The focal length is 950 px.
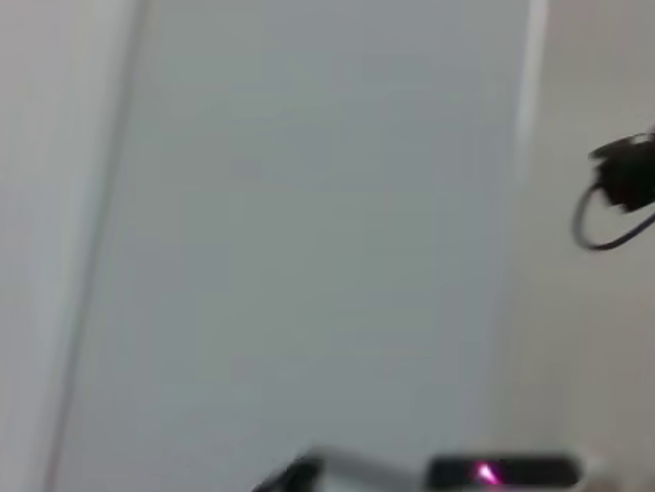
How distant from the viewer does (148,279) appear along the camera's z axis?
2.829 feet

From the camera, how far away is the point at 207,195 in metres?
0.867

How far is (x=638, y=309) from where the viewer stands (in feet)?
6.163

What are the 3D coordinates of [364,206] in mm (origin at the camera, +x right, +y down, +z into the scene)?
(32, -35, 848)

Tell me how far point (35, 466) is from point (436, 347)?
14.32 inches

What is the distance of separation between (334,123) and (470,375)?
0.252 m

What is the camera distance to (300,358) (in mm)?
835

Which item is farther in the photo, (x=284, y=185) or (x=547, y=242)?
(x=547, y=242)

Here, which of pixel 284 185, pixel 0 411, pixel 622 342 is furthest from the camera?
pixel 622 342

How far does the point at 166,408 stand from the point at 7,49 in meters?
0.338

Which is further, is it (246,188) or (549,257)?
(549,257)

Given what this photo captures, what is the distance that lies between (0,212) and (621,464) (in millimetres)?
1396

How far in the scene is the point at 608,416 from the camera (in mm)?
1820

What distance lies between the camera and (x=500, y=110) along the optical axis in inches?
33.29

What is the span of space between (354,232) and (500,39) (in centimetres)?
21.0

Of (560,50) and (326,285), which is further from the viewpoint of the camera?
(560,50)

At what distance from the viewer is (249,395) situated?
83.6cm

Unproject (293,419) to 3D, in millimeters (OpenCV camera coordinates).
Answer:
(-29, 151, 828)

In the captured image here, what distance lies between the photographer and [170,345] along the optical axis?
85.2 cm

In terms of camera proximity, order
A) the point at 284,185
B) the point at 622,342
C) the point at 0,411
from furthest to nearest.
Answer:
1. the point at 622,342
2. the point at 284,185
3. the point at 0,411

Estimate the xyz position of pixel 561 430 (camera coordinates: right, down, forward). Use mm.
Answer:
(433, 343, 1819)

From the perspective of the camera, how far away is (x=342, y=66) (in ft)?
2.858

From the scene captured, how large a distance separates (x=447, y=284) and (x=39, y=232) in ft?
1.141
